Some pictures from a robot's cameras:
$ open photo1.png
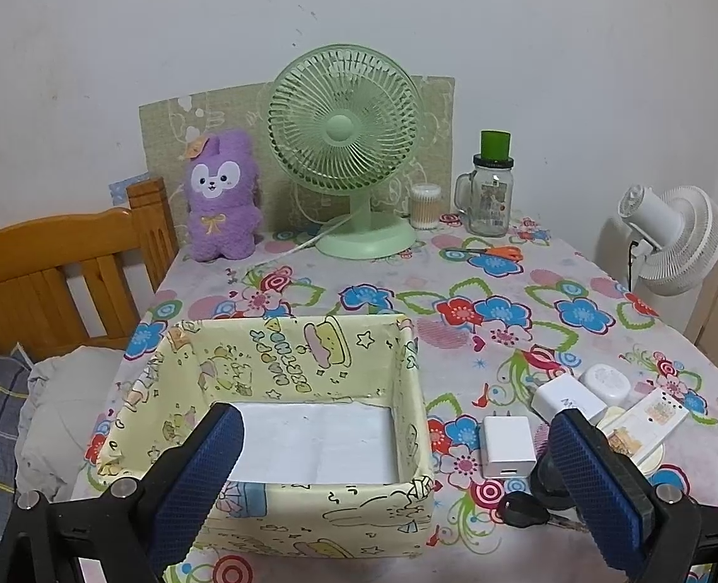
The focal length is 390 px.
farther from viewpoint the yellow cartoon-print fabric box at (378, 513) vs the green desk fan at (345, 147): The green desk fan.
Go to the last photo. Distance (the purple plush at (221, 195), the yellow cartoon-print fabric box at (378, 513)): 55.4 cm.
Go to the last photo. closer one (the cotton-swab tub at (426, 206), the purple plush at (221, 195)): The purple plush.
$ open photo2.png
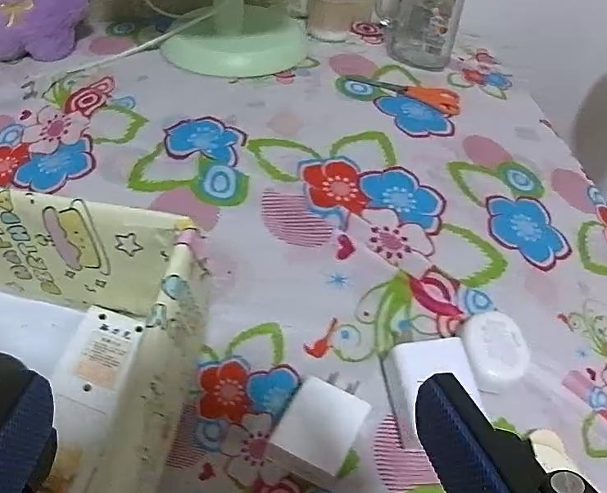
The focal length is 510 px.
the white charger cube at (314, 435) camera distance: 24.0 cm.
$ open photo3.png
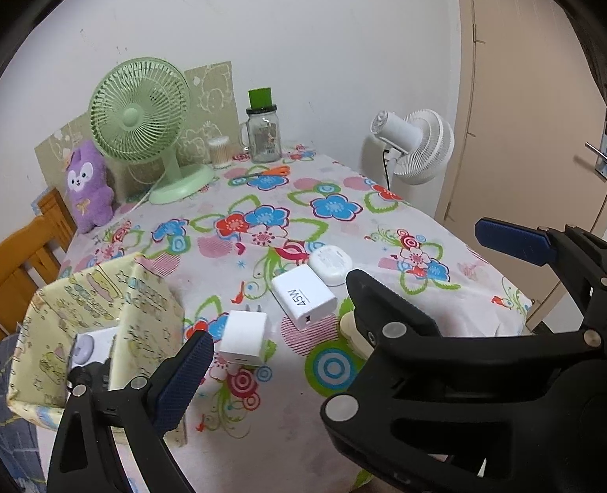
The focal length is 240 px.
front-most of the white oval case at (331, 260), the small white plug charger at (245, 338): The small white plug charger.
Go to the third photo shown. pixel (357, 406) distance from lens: 4.7 cm.
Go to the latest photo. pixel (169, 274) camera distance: 29.6 cm.
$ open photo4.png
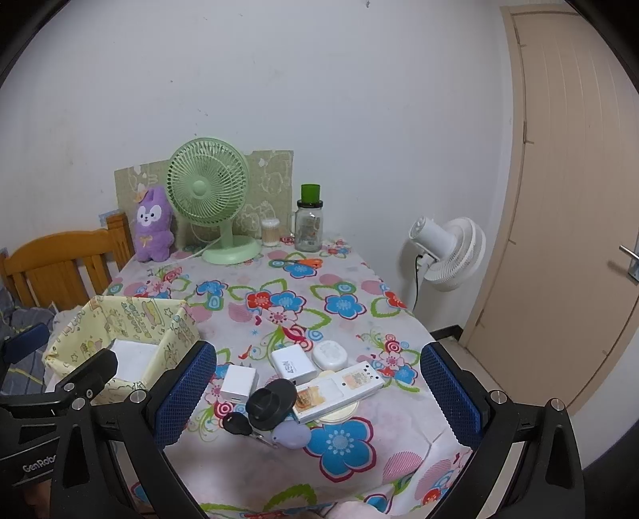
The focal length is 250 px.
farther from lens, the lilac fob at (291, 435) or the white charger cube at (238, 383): The white charger cube.
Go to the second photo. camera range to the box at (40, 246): 24.5 cm.
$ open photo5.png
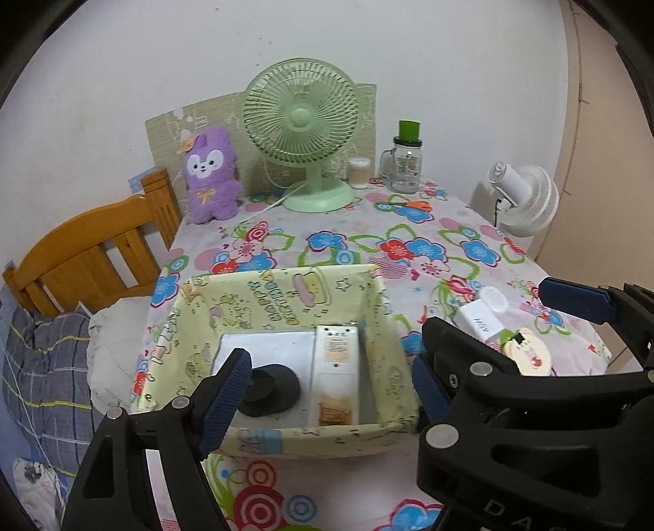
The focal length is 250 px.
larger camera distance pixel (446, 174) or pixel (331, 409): Pixel (446, 174).
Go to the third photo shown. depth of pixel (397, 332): 6.5 cm.
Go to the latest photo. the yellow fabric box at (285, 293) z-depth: 24.5 cm.
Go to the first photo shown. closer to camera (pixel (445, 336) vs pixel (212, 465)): Pixel (212, 465).
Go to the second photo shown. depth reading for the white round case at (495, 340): 29.6 cm.
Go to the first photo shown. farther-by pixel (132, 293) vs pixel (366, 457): 45.5 cm.
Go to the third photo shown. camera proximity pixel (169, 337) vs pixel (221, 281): Pixel (169, 337).
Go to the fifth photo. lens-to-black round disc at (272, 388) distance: 22.7 cm.
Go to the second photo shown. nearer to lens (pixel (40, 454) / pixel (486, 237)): Pixel (40, 454).
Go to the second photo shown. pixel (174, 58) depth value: 51.6 cm.
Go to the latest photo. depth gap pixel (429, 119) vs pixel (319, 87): 26.6 cm.
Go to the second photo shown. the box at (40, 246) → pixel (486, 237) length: 31.9 cm.
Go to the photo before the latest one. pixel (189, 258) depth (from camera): 63.2 cm.
